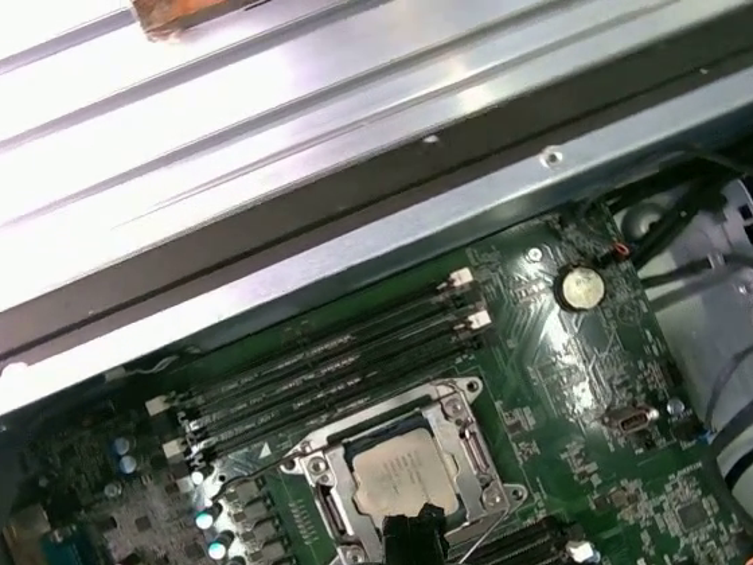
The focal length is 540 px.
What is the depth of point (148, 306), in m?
0.104
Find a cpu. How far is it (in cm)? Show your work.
Pixel: (406, 474)
Endpoints: (354, 480), (454, 468)
Size in pixels = √((454 − 354)² + (480 − 468)²) = 101 px
Real size ≈ 4.7 cm
Depth = focal length × real size / size in pixels = 540 × 4.7 / 101 = 25.1 cm
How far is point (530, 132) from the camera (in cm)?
10.5
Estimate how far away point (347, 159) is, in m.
0.280
